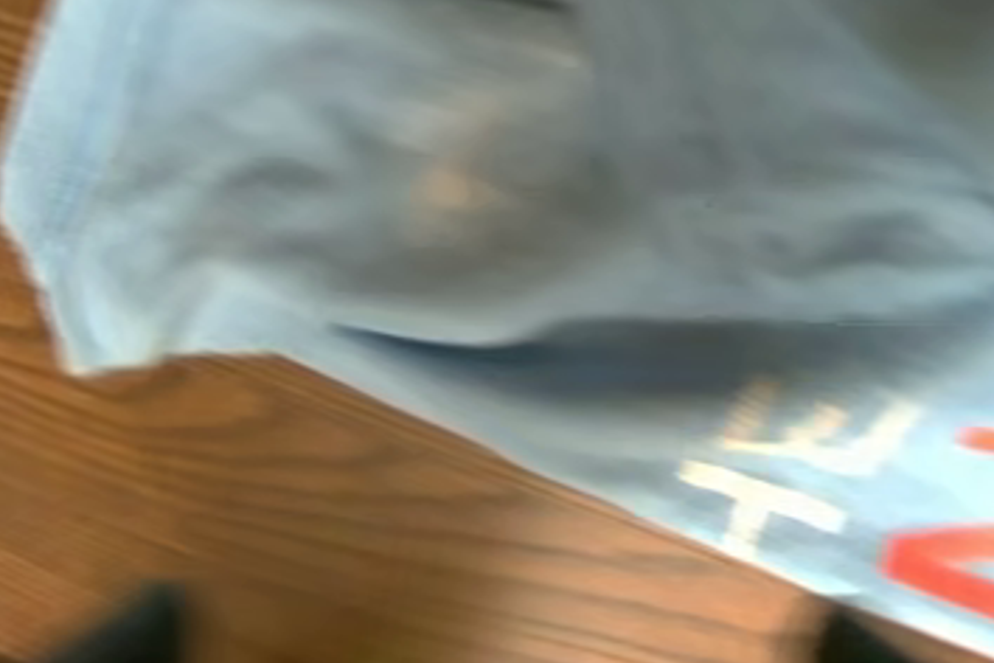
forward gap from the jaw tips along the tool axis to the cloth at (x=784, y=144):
0.08 metres
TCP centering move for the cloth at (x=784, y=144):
Right: 0.05 metres / up: 0.03 metres
